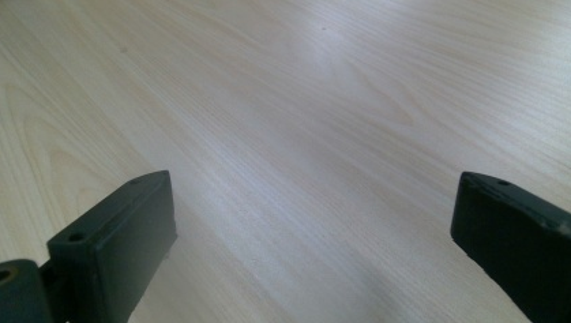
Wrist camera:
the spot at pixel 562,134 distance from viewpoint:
180 mm
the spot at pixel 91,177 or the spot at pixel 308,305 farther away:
The spot at pixel 91,177
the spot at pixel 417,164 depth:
170 mm
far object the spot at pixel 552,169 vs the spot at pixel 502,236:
The spot at pixel 552,169
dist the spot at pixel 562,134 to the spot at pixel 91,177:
282 mm
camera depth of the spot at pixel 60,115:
195 mm
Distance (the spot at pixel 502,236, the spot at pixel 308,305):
85 mm
